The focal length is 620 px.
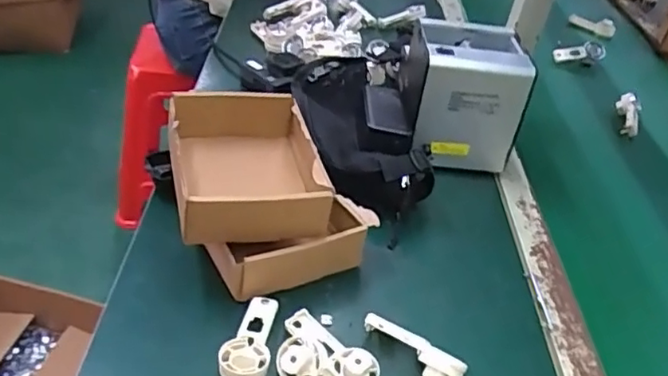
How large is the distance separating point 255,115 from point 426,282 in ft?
0.826

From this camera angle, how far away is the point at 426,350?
52.0cm

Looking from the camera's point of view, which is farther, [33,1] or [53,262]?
[33,1]

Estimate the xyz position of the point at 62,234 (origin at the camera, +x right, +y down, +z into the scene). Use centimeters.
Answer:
(-70.3, 12.1, 161.7)

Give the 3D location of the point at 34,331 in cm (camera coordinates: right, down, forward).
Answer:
(-62.8, 30.2, 131.1)

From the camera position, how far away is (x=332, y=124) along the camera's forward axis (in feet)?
2.523

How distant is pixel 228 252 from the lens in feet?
1.795

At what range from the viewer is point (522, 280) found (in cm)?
64.1

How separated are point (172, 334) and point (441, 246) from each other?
300 millimetres

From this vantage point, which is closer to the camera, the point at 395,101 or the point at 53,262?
the point at 395,101

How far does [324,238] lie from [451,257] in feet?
0.539

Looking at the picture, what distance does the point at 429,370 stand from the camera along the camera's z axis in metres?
0.514

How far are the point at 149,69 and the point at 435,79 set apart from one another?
2.957ft

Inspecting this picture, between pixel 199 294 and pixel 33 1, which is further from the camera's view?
pixel 33 1

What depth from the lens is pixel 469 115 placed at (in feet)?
2.414

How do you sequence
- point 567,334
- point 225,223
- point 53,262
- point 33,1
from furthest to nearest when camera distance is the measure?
point 33,1 → point 53,262 → point 567,334 → point 225,223

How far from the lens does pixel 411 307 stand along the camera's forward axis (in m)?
0.592

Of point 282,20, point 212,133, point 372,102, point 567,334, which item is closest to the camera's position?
point 567,334

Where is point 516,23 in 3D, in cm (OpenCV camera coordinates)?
(23.9, -21.6, 82.1)

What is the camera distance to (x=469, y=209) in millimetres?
732

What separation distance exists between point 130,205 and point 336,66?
969 millimetres

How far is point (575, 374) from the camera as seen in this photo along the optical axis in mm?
557

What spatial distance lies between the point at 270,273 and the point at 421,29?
0.393 metres
